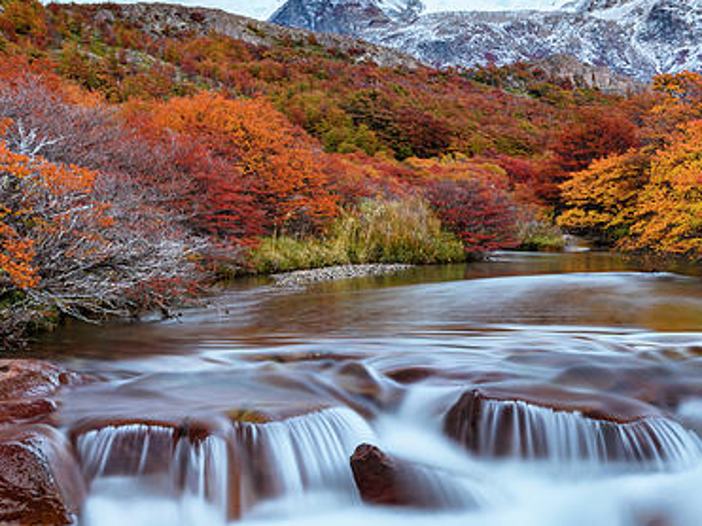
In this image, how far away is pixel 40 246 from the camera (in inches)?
335

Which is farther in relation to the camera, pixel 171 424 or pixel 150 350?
pixel 150 350

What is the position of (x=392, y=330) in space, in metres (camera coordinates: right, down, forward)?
(0.50, 0.72, 8.73)

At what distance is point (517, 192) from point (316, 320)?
1668 centimetres

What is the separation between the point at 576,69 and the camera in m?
55.1

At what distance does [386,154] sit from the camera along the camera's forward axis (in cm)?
2738

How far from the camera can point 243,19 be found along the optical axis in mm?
42954

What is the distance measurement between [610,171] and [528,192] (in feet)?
16.9

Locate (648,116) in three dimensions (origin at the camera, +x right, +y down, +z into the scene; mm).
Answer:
(8787, -4317, 21448)

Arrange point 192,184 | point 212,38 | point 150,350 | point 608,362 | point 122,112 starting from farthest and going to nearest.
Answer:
point 212,38, point 122,112, point 192,184, point 150,350, point 608,362

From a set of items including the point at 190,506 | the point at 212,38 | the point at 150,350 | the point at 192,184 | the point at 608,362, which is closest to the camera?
the point at 190,506

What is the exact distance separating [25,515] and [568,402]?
327 cm

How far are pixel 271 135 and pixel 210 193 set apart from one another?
241 cm

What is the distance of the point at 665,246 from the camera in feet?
52.1

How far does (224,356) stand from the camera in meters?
7.25

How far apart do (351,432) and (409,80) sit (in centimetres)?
3610

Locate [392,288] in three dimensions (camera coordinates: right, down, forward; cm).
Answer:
(75, 39, 1297)

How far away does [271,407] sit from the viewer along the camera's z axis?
18.1 feet

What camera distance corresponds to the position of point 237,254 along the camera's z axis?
13720 mm

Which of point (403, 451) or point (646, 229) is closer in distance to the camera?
point (403, 451)

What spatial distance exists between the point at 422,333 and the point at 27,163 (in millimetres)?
4378

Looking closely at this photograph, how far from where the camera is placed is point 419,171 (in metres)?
22.6

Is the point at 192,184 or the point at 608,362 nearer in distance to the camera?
the point at 608,362
